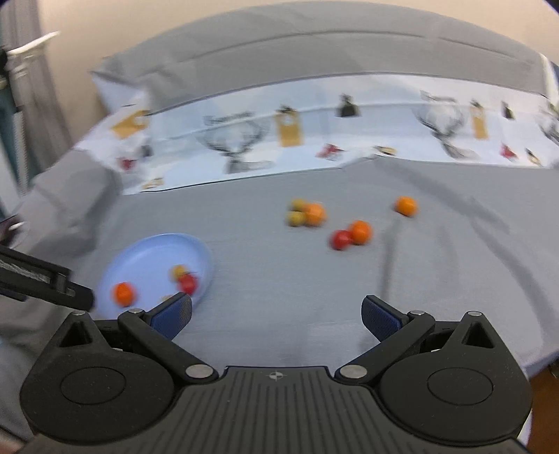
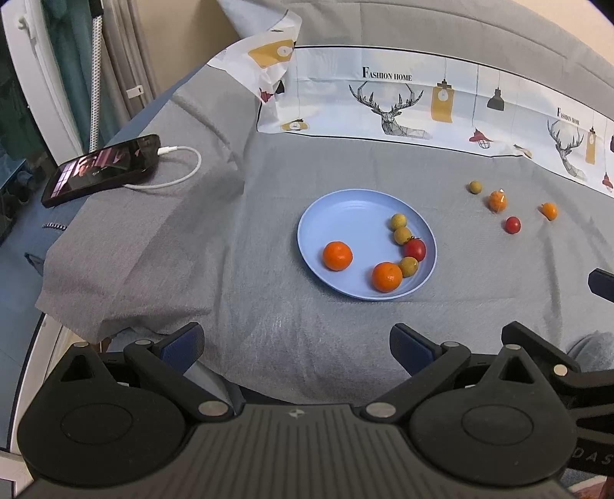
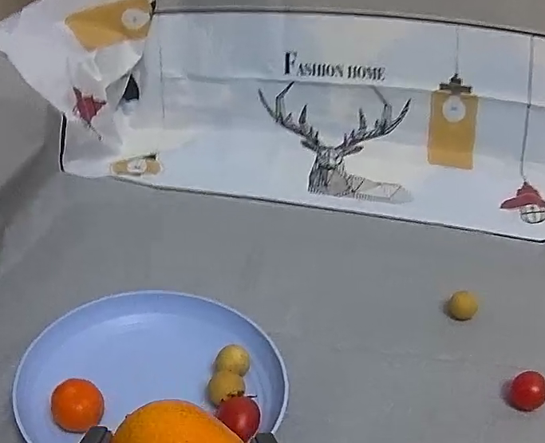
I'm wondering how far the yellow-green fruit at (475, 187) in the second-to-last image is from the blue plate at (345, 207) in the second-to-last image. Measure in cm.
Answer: about 27.5cm
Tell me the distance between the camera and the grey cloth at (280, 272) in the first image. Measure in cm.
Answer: about 37.8cm
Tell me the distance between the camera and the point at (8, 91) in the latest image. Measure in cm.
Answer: about 55.8cm
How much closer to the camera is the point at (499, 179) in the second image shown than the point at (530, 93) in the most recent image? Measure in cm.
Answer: 19.7cm
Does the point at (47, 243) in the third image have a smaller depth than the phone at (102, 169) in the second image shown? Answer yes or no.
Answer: no
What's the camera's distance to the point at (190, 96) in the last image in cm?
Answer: about 77.9cm
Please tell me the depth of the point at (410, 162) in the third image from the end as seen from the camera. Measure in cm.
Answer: about 54.8cm
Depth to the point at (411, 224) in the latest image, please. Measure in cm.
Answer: about 64.3cm
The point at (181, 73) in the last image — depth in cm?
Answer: about 77.0cm
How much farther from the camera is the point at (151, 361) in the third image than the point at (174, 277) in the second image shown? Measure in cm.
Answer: 17.8cm
